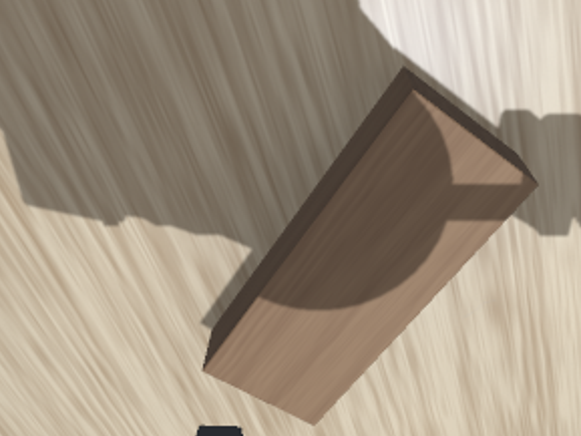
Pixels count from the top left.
What's the distance to the block @ (366, 250) from the camera position? Measure in inches. Round it. Answer: roughly 8 inches
Which is nearest the camera out of the point at (427, 358) and the point at (310, 316)? Answer: the point at (310, 316)
How much distance separates the camera from the point at (63, 57)? Measure in inches. Round it. Answer: roughly 8 inches
Estimate the distance from the camera to the point at (326, 115). Measure in inches. Round it. Answer: roughly 8 inches
Determine whether the point at (409, 376) or the point at (399, 300) is closer to the camera. Answer: the point at (399, 300)
What is the Euclidean distance between the point at (427, 358) and the block @ (366, 250)? Measure in inches. Round it. Answer: roughly 3 inches
